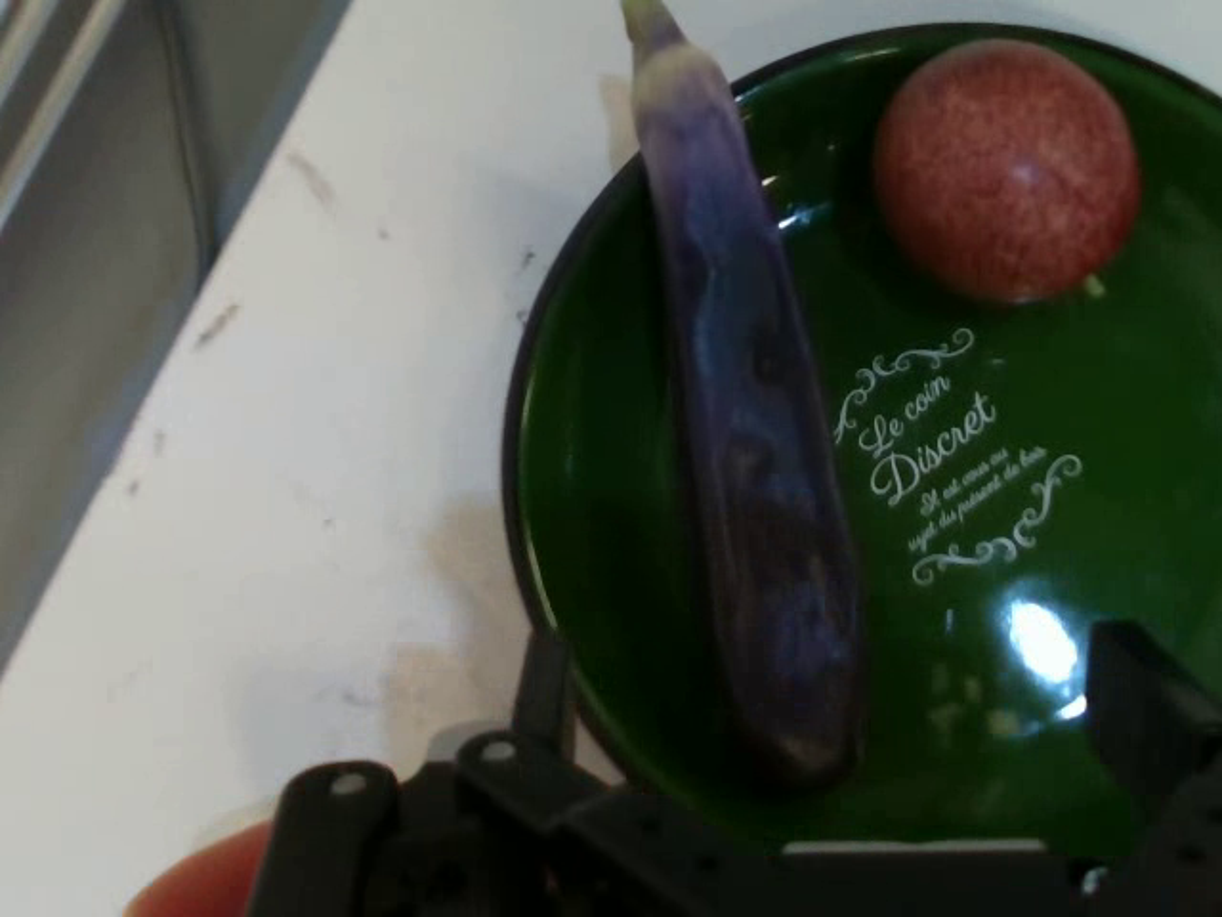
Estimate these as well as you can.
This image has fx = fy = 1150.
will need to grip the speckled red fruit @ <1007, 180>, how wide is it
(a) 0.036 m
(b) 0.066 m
b
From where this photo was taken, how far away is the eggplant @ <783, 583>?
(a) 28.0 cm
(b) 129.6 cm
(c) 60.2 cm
a
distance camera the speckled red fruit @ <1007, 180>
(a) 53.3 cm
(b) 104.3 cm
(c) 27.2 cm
c
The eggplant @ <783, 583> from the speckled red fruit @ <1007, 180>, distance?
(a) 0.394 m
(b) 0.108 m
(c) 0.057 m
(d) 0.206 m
b
